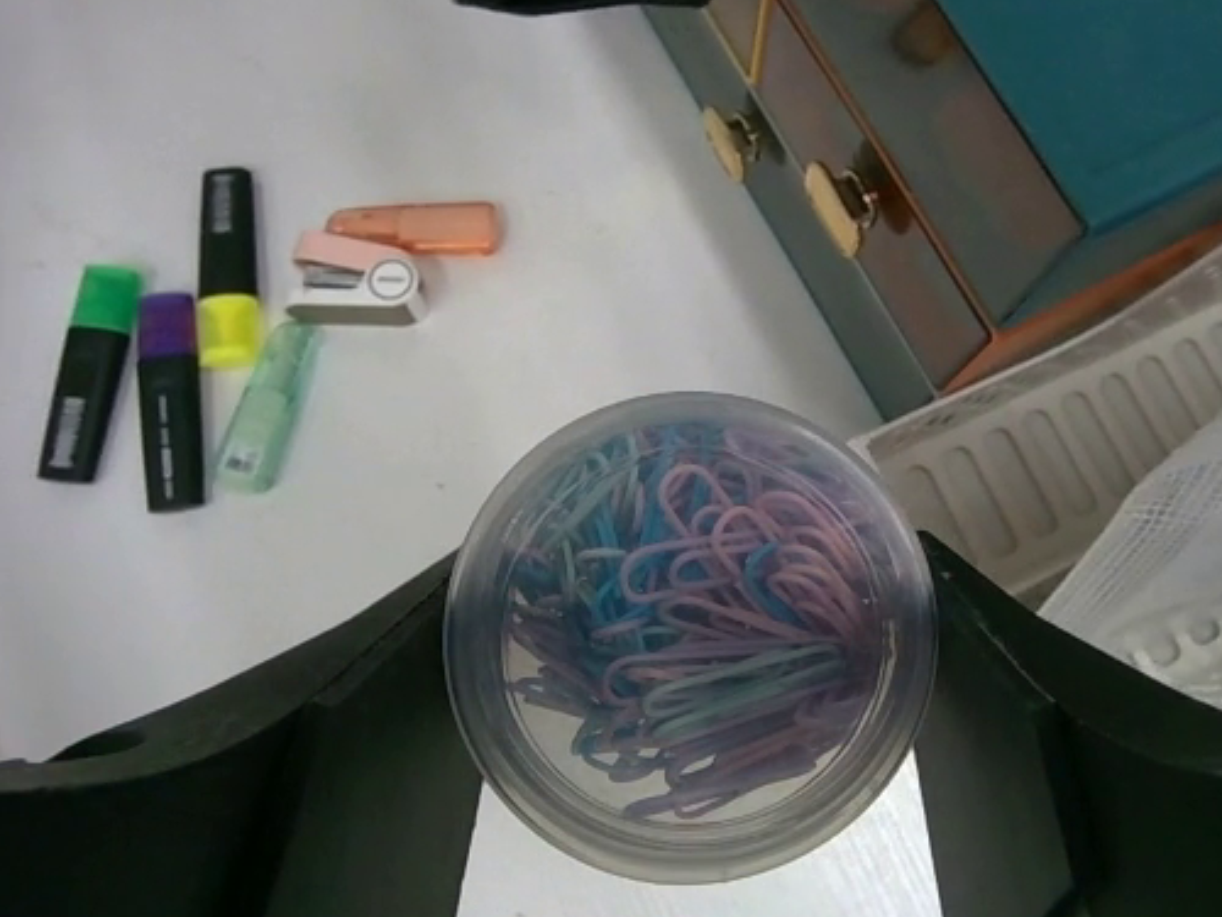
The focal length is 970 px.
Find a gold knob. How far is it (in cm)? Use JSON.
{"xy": [844, 204], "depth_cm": 37.4}
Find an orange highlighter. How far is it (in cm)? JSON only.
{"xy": [453, 228], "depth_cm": 48.2}
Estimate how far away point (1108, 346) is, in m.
0.467
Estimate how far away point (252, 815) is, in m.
0.070
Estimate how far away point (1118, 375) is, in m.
0.501
